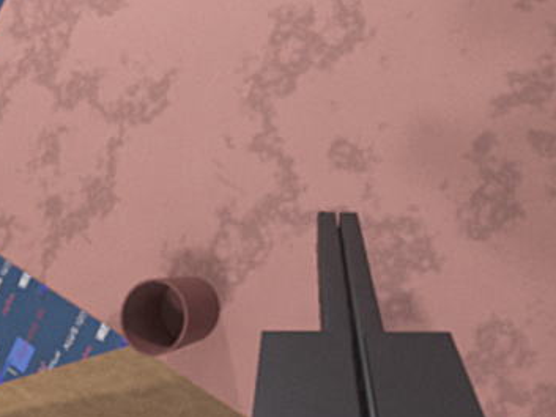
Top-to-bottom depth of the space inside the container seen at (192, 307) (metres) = 0.037 m
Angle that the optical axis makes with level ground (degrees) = 71 deg
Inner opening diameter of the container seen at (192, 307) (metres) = 0.036 m
